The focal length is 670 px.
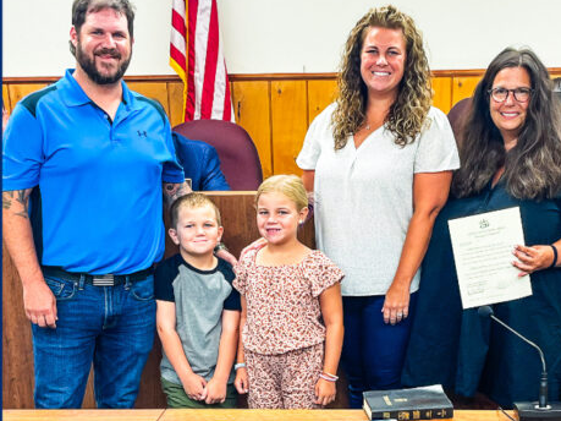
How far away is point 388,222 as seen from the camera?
1.94 metres

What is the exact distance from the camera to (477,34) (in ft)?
14.8

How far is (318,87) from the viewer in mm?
4636

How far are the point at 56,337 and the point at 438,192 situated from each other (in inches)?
45.7

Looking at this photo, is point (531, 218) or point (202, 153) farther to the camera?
point (202, 153)

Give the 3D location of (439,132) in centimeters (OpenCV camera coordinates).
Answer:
(46, -23, 194)

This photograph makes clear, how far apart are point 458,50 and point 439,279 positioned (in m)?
2.96

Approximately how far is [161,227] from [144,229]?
96mm

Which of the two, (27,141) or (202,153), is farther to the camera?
(202,153)

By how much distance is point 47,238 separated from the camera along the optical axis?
190cm

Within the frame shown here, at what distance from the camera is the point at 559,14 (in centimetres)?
445

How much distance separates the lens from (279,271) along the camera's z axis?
197cm

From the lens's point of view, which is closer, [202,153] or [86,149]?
[86,149]

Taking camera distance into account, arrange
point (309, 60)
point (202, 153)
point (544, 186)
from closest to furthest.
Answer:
point (544, 186), point (202, 153), point (309, 60)

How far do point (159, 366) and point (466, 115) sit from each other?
130 centimetres

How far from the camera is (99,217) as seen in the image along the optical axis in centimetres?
188

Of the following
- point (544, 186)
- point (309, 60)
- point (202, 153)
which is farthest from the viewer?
point (309, 60)

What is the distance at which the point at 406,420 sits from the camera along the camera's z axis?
1474mm

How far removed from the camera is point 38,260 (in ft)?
6.31

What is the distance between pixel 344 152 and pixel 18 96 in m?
3.58

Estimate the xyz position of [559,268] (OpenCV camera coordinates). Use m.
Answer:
(0.78, 0.16, 1.84)

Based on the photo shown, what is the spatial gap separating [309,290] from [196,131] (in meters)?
1.48

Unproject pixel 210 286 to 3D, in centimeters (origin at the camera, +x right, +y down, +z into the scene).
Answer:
(-21, 23, 204)
